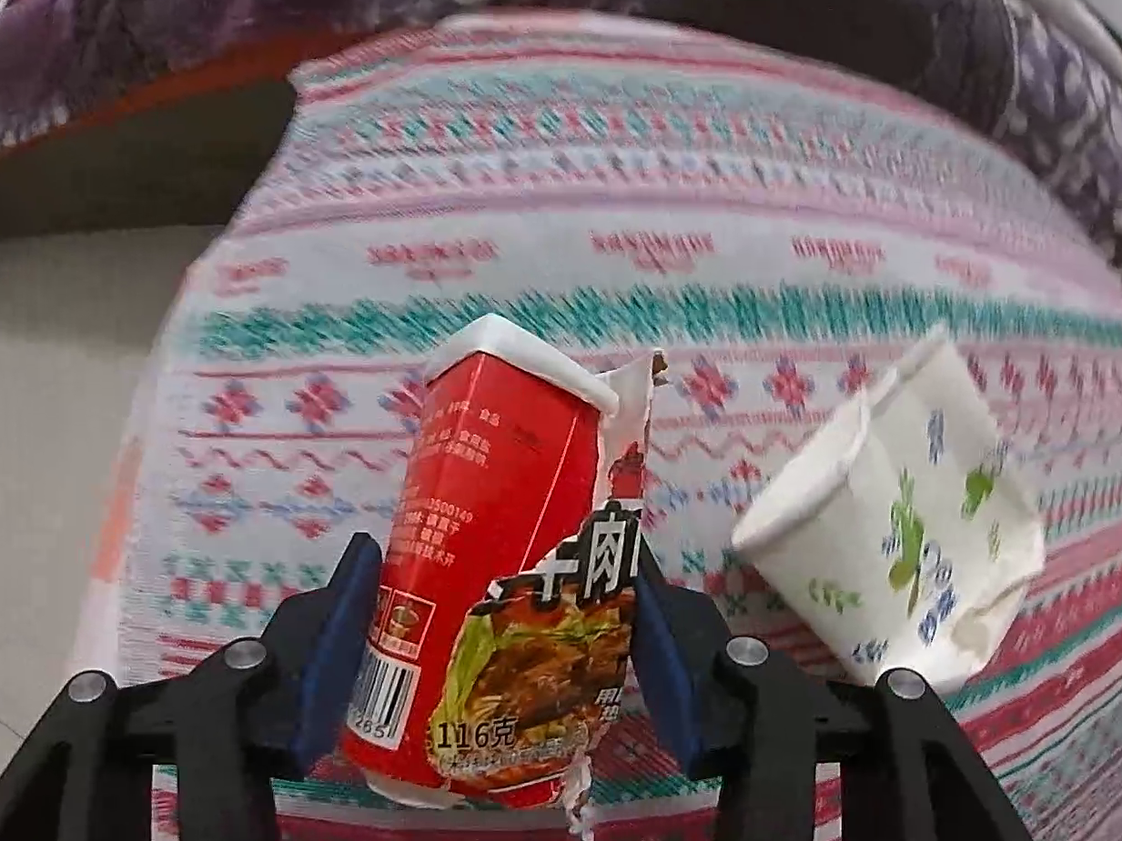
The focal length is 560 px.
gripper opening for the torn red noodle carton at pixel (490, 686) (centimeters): 4.7
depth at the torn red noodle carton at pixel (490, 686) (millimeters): 90
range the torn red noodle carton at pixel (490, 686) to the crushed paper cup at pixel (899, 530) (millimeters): 102
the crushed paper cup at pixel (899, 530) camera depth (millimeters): 108
